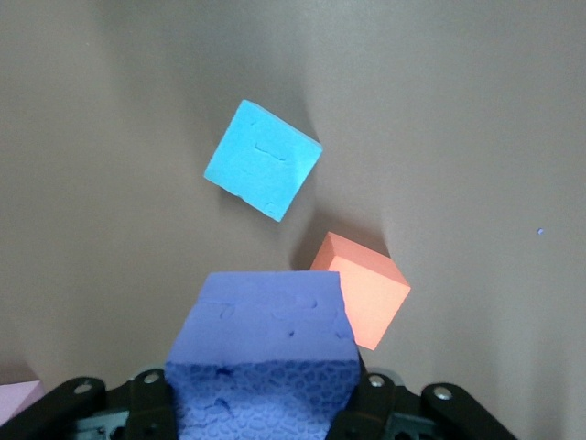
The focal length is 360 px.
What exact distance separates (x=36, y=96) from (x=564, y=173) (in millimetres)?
437

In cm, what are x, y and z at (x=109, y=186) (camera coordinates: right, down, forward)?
(-16.0, -3.2, 30.3)

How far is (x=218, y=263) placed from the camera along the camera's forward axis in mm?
320

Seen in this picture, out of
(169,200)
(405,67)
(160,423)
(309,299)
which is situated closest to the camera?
(160,423)

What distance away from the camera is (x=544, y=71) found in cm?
27.0

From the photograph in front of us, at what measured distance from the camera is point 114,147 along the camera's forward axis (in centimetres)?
29.4

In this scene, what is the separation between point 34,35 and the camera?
273mm

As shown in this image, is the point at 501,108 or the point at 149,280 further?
the point at 149,280

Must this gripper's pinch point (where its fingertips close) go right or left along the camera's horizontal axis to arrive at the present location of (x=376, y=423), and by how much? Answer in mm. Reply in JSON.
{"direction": "right", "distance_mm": 30}

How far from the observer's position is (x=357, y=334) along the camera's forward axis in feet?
0.880

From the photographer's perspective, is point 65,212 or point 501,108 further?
point 65,212

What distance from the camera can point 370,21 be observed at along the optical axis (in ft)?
0.867

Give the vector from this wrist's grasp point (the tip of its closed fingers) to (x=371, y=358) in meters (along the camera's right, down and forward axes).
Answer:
(0.083, 0.068, 0.178)

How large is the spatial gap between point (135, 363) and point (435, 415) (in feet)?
1.084

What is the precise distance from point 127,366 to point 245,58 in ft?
1.015

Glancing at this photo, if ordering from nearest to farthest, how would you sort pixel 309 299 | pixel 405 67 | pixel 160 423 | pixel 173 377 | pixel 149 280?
1. pixel 160 423
2. pixel 173 377
3. pixel 309 299
4. pixel 405 67
5. pixel 149 280

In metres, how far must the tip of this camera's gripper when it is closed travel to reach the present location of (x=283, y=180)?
0.118

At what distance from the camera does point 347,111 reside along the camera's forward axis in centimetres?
28.2

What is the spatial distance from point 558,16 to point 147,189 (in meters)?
0.345

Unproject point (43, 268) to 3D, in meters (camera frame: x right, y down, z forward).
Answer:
(-0.233, 0.041, 0.325)

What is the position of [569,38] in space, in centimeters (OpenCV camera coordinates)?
(20.4, -13.9, 26.4)

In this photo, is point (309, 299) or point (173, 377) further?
point (309, 299)

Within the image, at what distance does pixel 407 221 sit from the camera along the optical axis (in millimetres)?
305

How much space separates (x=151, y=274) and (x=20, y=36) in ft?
0.701

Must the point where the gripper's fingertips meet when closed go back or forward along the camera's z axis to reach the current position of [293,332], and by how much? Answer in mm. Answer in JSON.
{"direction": "back", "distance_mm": 40}

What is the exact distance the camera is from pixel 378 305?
0.261 metres

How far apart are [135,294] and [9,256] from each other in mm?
119
